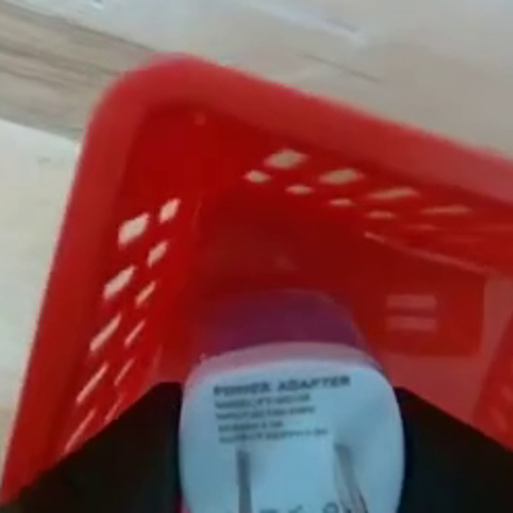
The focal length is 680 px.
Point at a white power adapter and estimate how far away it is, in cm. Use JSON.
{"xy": [289, 453], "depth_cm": 8.2}
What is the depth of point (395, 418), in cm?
8.9
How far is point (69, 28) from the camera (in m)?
0.114
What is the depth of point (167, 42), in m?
0.115
